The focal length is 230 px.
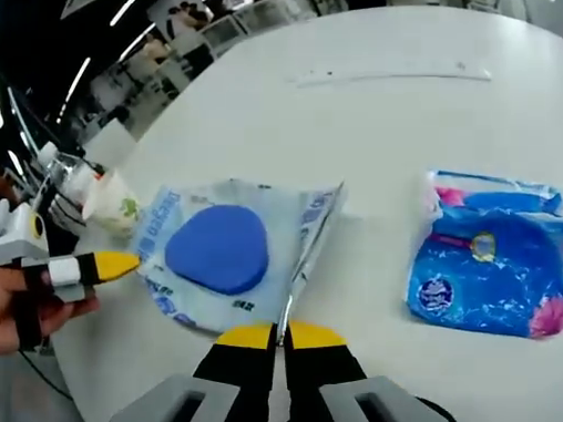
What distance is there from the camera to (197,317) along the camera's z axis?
156 millimetres

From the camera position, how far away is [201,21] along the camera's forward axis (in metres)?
2.03

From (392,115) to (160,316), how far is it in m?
0.30

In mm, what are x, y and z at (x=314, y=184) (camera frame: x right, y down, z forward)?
(28, -23, 199)

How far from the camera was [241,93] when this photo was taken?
0.40 metres

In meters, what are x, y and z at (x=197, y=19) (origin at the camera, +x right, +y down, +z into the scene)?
(-0.998, -2.351, 2.012)

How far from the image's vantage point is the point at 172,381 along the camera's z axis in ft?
0.17

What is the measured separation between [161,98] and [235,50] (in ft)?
12.23

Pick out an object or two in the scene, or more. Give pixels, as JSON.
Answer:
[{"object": "blue tissue packet", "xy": [494, 259]}]

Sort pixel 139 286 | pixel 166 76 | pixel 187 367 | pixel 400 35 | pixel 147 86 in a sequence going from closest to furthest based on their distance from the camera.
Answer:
pixel 187 367
pixel 139 286
pixel 400 35
pixel 166 76
pixel 147 86

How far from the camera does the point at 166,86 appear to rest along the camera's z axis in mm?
3288

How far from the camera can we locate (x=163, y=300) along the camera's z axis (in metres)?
0.17

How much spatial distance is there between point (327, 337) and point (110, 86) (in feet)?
18.01

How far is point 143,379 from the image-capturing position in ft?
0.48

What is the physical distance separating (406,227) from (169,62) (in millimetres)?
4029

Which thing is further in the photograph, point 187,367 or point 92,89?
point 92,89

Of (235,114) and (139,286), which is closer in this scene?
(139,286)

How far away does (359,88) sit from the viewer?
25.9 centimetres
